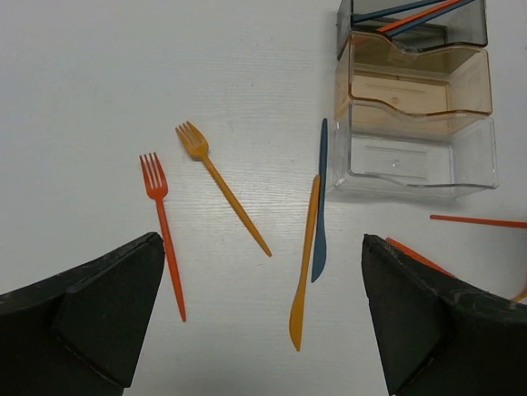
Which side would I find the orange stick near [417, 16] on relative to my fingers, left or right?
Right

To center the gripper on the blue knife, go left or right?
Right

